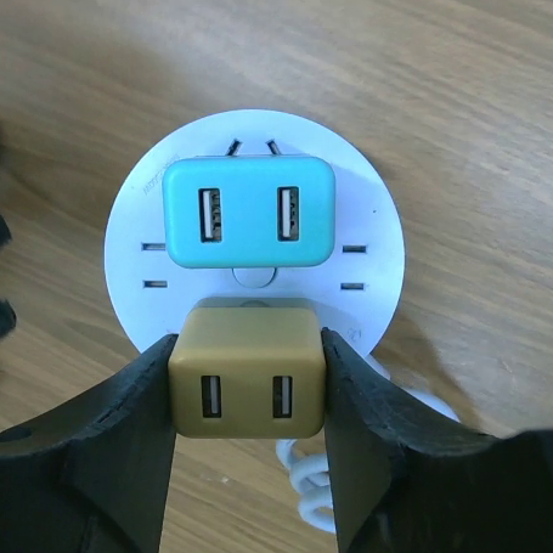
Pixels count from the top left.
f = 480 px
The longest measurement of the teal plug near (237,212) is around 4.4 cm.
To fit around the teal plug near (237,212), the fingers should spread 2.8 cm.
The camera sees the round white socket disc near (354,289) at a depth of 15.9 cm.
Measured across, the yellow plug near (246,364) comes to 3.9 cm.
